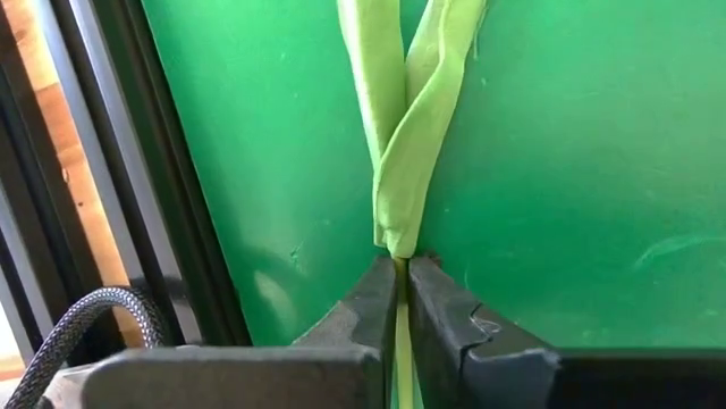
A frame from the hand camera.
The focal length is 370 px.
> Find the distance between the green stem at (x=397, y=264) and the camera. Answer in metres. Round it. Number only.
0.10
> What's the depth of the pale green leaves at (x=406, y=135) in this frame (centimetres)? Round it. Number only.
10
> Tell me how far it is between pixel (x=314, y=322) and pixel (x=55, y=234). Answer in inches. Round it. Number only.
4
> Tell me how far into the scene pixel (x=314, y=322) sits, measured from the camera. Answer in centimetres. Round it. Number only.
11
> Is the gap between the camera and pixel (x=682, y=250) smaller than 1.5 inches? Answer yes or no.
No.
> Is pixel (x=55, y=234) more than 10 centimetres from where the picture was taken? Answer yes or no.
Yes.
